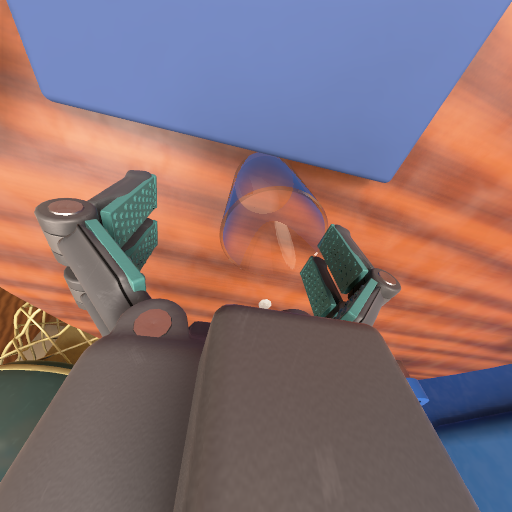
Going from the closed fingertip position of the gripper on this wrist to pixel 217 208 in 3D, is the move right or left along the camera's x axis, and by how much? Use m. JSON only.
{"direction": "left", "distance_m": 0.031}

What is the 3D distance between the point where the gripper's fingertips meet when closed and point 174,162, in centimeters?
9.9

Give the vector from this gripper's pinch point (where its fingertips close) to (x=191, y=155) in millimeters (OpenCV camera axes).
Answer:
(-47, -72, 32)

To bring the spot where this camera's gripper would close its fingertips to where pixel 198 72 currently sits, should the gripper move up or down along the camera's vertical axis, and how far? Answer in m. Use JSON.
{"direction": "up", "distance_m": 0.095}

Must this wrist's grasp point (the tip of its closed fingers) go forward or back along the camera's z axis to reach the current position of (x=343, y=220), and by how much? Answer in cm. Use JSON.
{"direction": "forward", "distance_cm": 8.1}

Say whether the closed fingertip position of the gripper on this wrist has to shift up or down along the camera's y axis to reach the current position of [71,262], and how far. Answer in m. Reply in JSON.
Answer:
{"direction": "down", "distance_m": 0.018}

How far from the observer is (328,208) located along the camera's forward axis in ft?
0.674

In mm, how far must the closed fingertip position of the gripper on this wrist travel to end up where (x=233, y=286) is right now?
163

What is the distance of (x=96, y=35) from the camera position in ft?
0.344

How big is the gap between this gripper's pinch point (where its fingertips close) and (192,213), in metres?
0.095

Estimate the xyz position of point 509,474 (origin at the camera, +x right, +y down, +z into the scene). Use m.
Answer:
(0.734, 0.633, 0.556)

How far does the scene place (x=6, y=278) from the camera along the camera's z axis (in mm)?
256

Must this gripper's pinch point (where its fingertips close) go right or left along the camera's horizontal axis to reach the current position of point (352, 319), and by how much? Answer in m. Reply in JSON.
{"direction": "right", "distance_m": 0.045}

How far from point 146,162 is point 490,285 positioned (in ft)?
1.661

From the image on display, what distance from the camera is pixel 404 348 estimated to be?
0.456 metres

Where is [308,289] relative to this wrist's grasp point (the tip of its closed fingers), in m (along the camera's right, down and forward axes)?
(0.048, 0.040, 0.008)

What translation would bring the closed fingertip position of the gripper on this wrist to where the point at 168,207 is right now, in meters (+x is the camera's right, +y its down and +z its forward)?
(-0.081, -0.035, 0.063)

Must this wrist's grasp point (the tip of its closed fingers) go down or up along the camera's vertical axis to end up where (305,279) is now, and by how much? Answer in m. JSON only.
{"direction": "down", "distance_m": 0.034}

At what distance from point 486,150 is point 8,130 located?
0.403 metres

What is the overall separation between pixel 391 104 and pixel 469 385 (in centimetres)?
109.9
